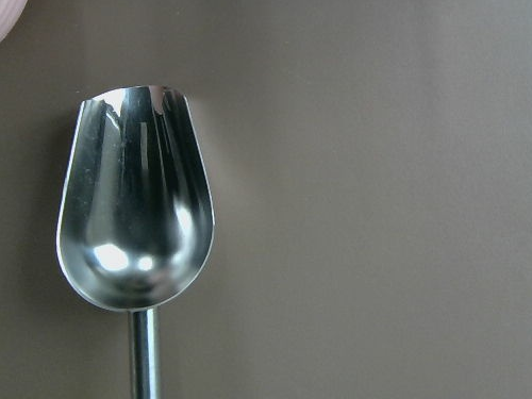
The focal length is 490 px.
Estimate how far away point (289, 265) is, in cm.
35.9
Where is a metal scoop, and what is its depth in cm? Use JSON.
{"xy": [136, 219], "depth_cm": 32.7}
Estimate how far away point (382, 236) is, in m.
0.364
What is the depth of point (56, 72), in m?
0.351
